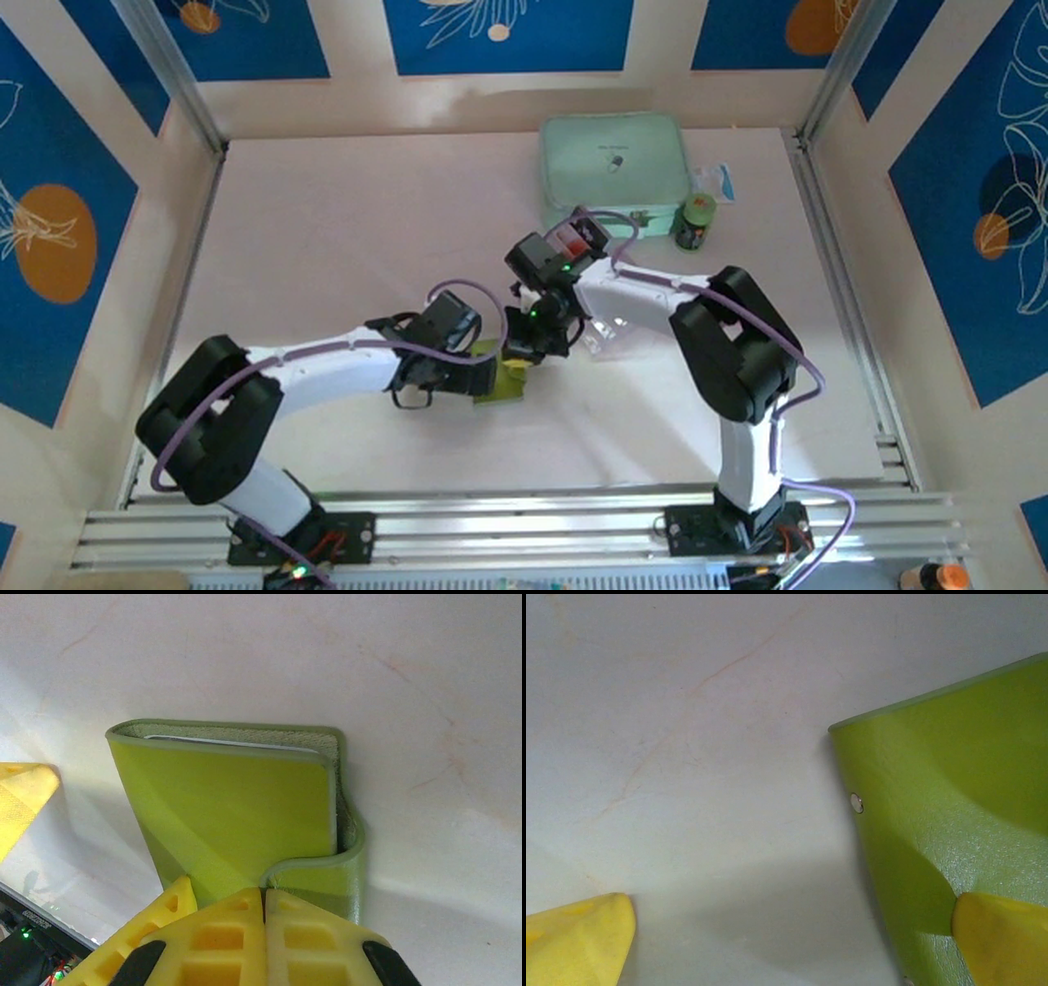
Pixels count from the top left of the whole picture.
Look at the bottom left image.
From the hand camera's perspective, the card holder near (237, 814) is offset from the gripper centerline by 0.025 meters up.
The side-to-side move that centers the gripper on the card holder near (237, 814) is 0.008 meters to the left.
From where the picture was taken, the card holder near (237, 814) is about 0.092 meters away.
